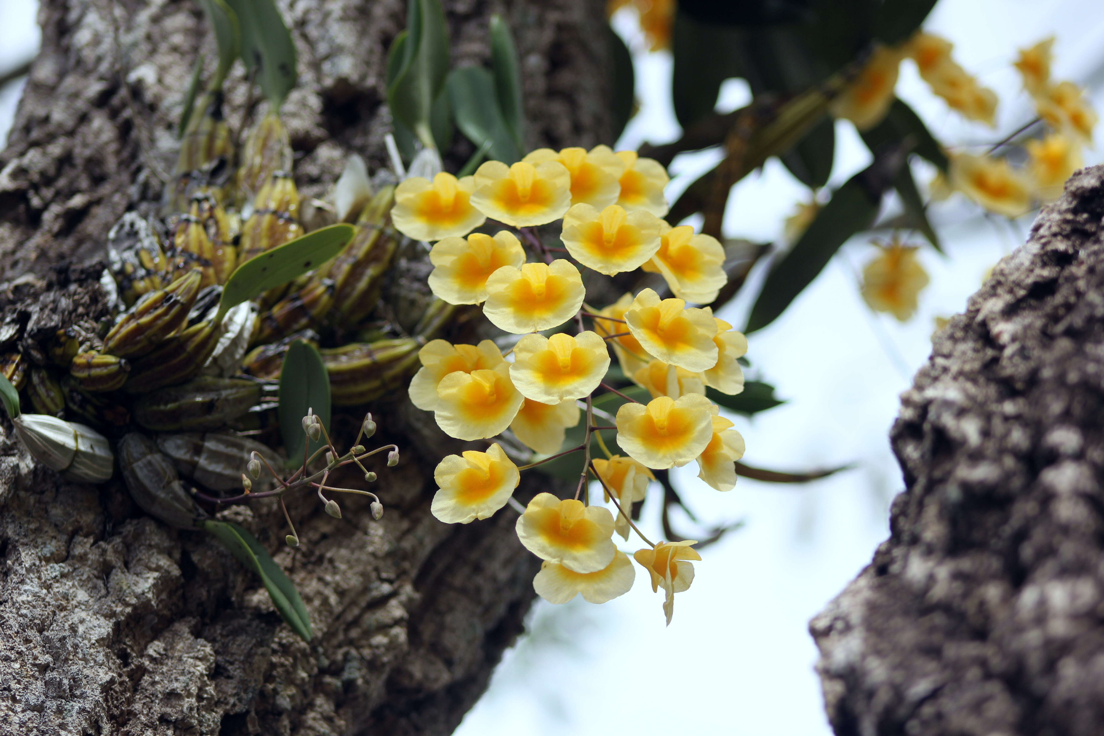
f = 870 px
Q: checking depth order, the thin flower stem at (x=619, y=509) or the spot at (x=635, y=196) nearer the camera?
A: The thin flower stem at (x=619, y=509).
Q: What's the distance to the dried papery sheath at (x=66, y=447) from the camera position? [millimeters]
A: ~284 mm.
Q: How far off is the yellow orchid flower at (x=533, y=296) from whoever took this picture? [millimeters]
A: ~282 mm.
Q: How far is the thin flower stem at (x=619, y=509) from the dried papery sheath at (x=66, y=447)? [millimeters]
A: ~181 mm.
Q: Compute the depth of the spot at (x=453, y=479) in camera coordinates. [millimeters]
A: ~268 mm.
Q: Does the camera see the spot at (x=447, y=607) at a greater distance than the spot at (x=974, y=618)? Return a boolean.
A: True
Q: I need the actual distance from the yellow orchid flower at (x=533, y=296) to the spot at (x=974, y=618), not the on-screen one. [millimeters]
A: ~156 mm.
